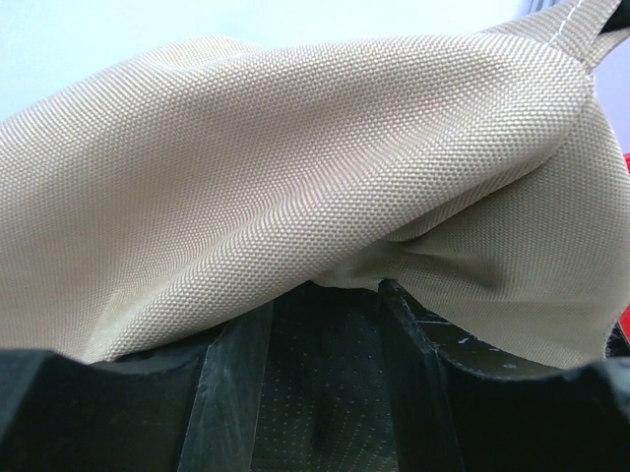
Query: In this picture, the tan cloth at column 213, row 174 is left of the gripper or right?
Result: Left
